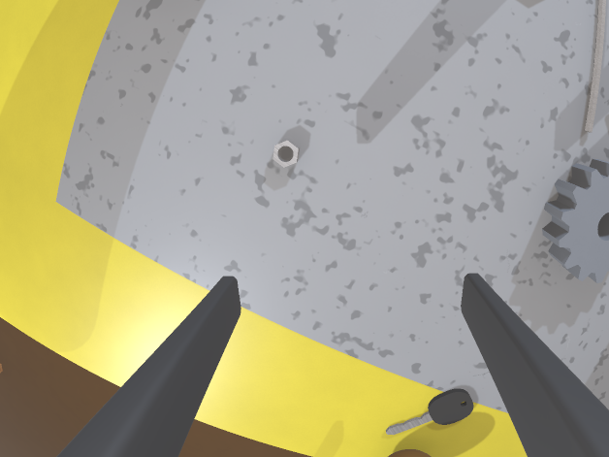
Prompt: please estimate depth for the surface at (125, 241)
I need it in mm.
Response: Roughly 175 mm.

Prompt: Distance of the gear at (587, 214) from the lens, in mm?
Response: Roughly 128 mm.

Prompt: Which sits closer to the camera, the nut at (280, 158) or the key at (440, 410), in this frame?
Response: The nut.

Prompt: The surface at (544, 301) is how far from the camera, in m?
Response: Roughly 0.159 m.

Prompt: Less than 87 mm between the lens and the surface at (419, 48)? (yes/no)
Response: No.

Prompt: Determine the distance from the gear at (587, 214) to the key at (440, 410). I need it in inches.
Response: Roughly 5.1 in.

